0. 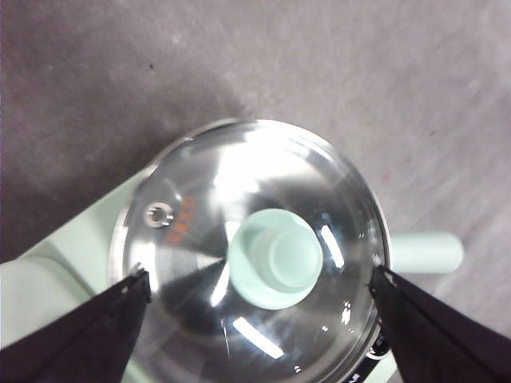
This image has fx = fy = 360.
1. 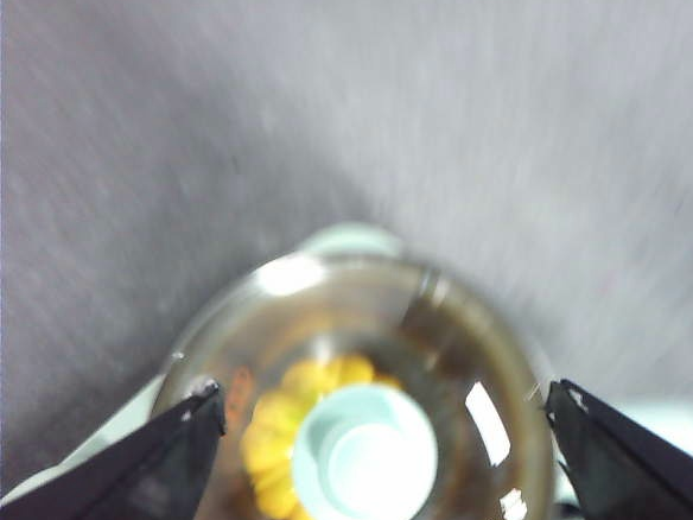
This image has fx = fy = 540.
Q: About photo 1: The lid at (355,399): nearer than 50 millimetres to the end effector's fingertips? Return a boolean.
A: false
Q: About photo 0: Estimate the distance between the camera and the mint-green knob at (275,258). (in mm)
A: 155
